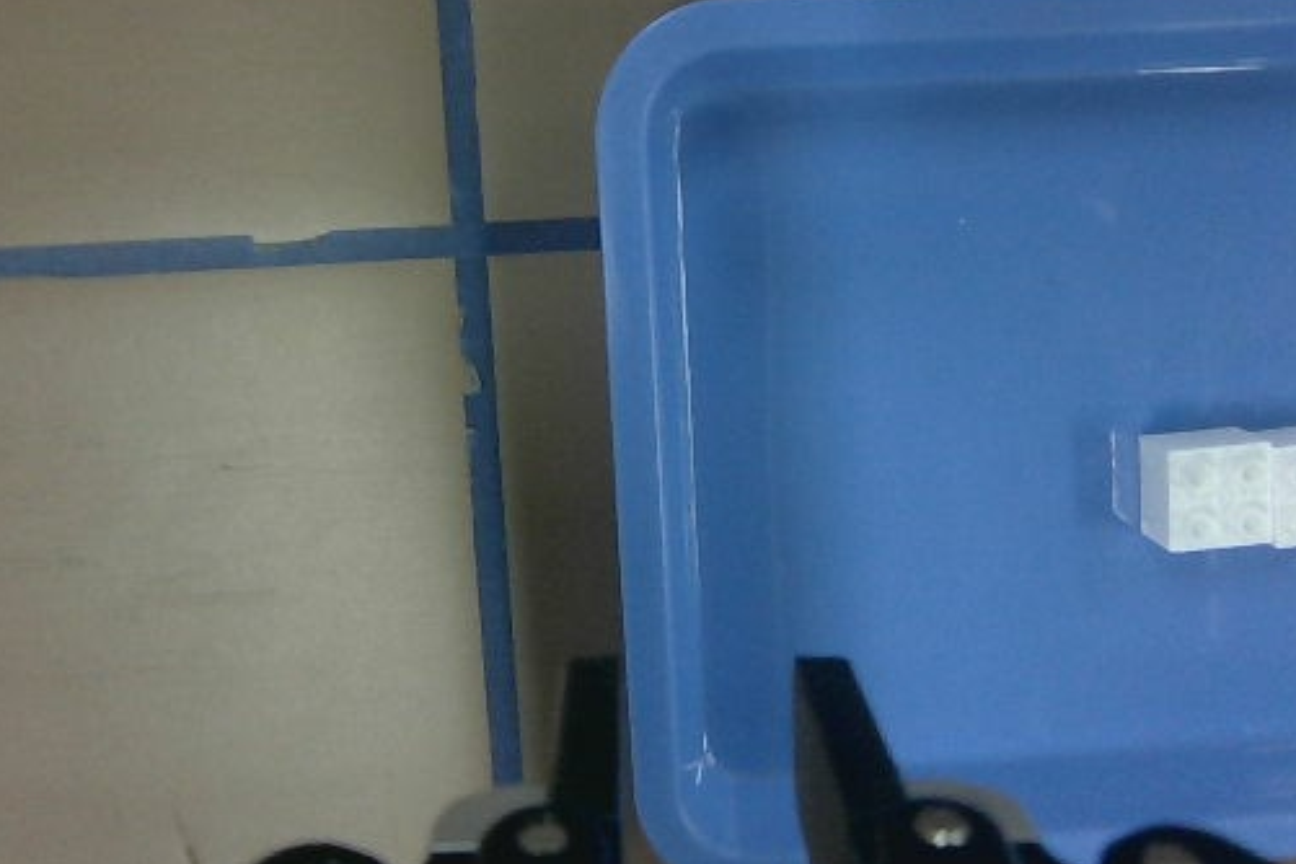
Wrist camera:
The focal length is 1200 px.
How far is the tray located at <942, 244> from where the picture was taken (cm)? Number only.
40
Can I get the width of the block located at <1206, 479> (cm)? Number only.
4
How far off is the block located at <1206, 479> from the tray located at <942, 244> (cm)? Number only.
11
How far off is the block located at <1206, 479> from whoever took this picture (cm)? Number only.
39
